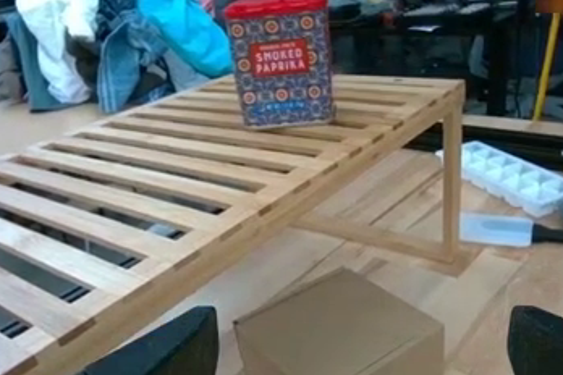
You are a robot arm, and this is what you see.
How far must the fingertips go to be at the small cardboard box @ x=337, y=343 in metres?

Roughly 0.251 m

